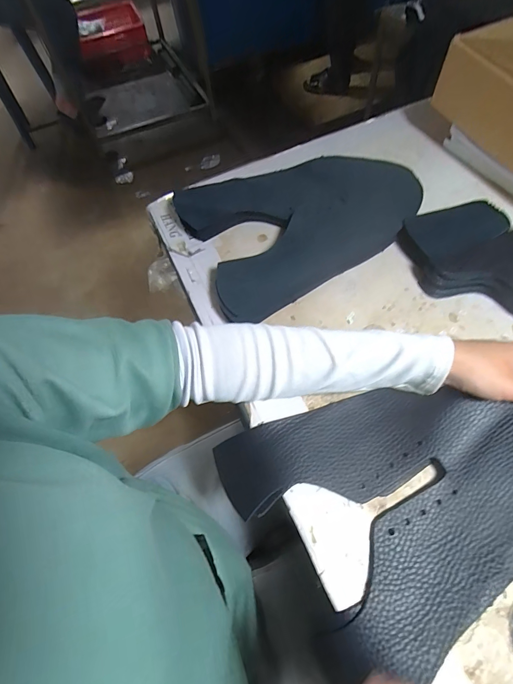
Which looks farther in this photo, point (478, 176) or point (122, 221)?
point (122, 221)

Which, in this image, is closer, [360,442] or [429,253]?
[360,442]

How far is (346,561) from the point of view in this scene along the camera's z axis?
0.269 metres

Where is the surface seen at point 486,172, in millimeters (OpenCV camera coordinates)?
(315, -231, 478)

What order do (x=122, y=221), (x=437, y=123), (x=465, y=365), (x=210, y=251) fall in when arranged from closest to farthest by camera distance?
(x=465, y=365) → (x=210, y=251) → (x=437, y=123) → (x=122, y=221)

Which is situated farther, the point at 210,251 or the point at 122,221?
the point at 122,221

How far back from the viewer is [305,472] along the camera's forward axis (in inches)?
11.85

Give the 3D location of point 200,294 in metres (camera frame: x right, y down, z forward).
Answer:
(-0.066, -0.055, 0.425)

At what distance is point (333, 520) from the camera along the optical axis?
28.4cm

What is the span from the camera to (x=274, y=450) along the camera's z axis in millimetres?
316

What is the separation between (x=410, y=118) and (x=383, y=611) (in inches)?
25.27

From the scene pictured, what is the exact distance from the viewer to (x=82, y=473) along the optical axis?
0.694ft

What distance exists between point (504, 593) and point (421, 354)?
0.194 meters

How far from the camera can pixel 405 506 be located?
11.08 inches

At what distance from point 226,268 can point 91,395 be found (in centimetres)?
22.4

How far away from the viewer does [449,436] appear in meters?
0.290

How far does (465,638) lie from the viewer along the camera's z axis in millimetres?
236

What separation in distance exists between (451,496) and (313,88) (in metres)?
2.379

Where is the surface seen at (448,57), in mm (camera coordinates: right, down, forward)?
(233, -343, 434)

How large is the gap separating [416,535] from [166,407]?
0.235m

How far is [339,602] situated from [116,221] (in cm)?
194.2

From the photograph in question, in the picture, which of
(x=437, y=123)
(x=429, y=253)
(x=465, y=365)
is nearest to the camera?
(x=465, y=365)

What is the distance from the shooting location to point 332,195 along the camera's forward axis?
450 millimetres
